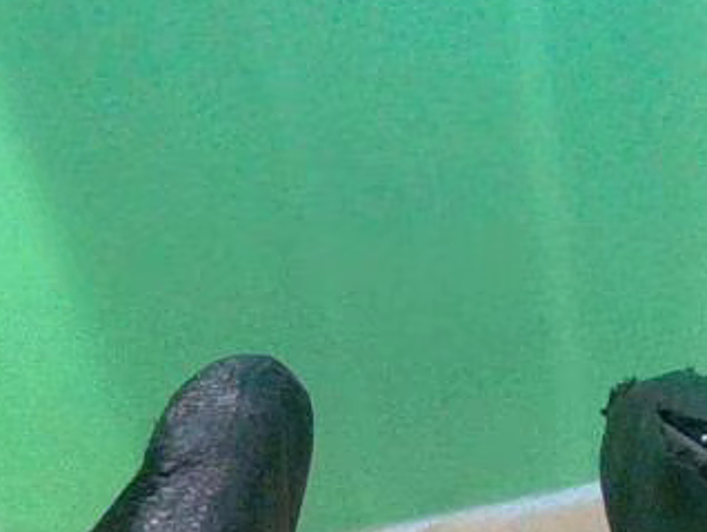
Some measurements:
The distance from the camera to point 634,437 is 8.8 cm.
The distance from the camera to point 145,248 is 31.5 cm.
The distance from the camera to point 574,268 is 32.8 cm.
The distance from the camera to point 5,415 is 33.7 cm.
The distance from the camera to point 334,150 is 30.6 cm.
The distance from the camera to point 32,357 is 32.9 cm.
